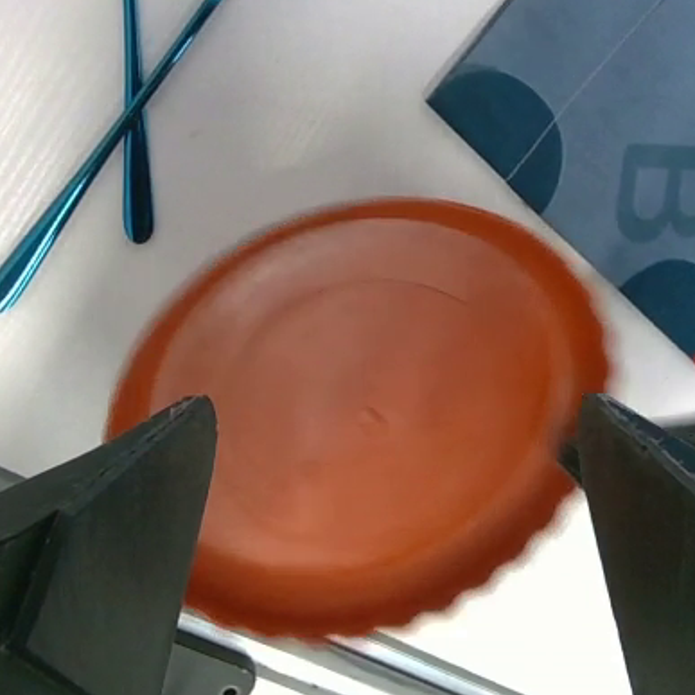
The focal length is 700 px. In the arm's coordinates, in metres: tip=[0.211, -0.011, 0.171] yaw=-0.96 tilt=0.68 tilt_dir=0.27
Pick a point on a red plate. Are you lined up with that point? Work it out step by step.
Red plate: at (394, 356)
Where the gripper would land, going straight down: (301, 285)
Offset right in the image ≈ 0.024 m
Offset up in the image ≈ -0.016 m
Image right, in the arm's axes = (cos(yaw), sin(yaw)) = (cos(-0.96), sin(-0.96)) = (0.574, -0.819)
Image up, in the arm's axes = (-sin(yaw), cos(yaw)) = (0.819, 0.574)
Move = offset right · image right + offset up · image up = 0.024 · (0.574, -0.819) + (-0.016) · (0.819, 0.574) = (0.001, -0.029) m
Goal = tip + move = (0.211, -0.011) + (0.001, -0.029) = (0.212, -0.040) m
Length of the move = √(0.001² + (-0.029)²) = 0.029 m
Lined up (within 0.02 m)? 0.029 ≥ 0.02, so no
